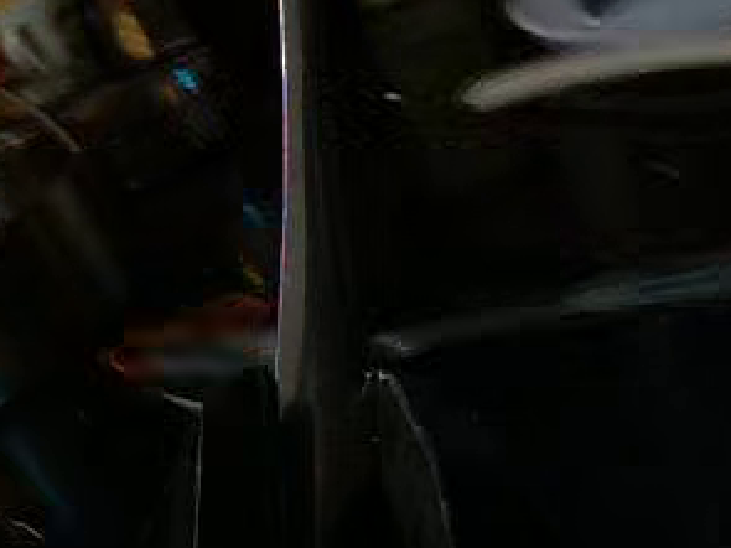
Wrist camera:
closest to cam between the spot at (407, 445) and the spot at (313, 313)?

the spot at (407, 445)

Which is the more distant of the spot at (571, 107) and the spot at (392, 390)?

the spot at (571, 107)

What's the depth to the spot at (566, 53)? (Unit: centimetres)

45.7 centimetres

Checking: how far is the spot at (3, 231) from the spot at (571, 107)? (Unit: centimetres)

24.0 centimetres

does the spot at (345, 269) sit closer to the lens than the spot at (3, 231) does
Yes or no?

yes

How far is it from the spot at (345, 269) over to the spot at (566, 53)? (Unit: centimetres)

36.7 centimetres

